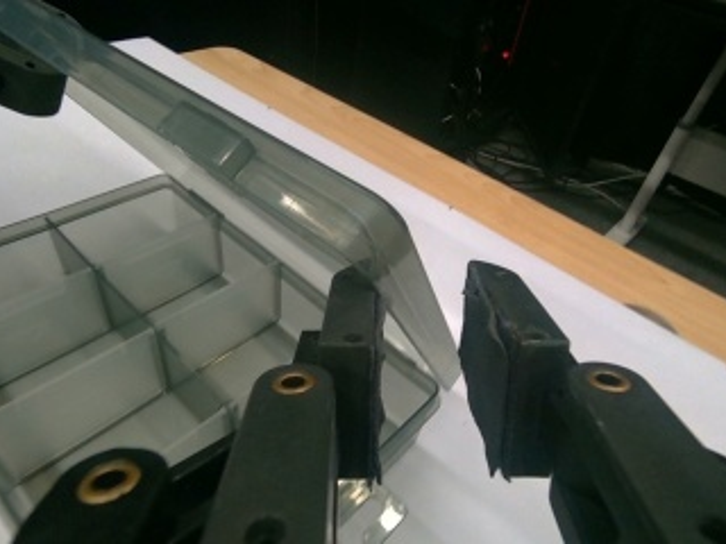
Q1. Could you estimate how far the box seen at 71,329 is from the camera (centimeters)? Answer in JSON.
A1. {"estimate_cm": 22.7}

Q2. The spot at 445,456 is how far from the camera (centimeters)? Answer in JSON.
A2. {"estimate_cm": 21.8}

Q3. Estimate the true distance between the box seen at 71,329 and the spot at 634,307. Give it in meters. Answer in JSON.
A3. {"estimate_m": 0.342}

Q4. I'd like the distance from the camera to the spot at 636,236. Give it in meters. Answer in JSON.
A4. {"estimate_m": 1.614}

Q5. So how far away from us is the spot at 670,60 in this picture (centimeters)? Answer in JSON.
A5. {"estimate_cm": 141.8}

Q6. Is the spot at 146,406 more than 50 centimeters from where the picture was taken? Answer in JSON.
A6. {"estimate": false}

